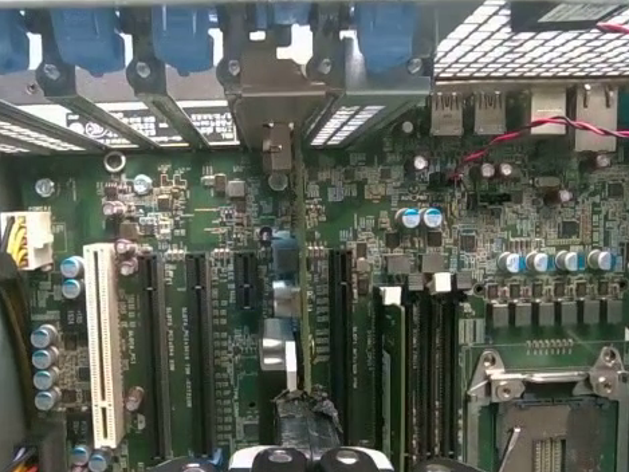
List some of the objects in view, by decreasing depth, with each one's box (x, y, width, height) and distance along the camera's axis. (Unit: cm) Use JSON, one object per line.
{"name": "silver cylindrical capacitor", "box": [586, 249, 28, 22], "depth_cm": 22.9}
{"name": "black RAM slot", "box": [185, 253, 31, 203], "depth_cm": 22.9}
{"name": "silver cylindrical capacitor", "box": [555, 251, 24, 21], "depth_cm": 22.7}
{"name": "silver cylindrical capacitor", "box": [496, 252, 24, 23], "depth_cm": 22.6}
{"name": "black RAM slot", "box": [329, 249, 25, 195], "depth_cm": 22.5}
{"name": "silver cylindrical capacitor", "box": [526, 251, 24, 23], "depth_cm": 22.5}
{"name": "silver cylindrical capacitor", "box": [35, 388, 27, 24], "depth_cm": 22.4}
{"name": "silver cylindrical capacitor", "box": [32, 366, 27, 24], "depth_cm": 22.3}
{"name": "silver cylindrical capacitor", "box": [32, 346, 27, 24], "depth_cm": 22.3}
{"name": "silver cylindrical capacitor", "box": [30, 323, 29, 26], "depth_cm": 22.3}
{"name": "black RAM slot", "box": [137, 255, 36, 204], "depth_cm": 22.3}
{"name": "silver cylindrical capacitor", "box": [59, 256, 25, 23], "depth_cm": 22.2}
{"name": "white PCI slot", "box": [83, 243, 43, 205], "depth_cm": 21.6}
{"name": "blue plastic latch", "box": [354, 1, 66, 71], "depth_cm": 10.6}
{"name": "blue plastic latch", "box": [152, 5, 61, 70], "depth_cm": 10.6}
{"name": "blue plastic latch", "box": [51, 8, 74, 68], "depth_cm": 10.4}

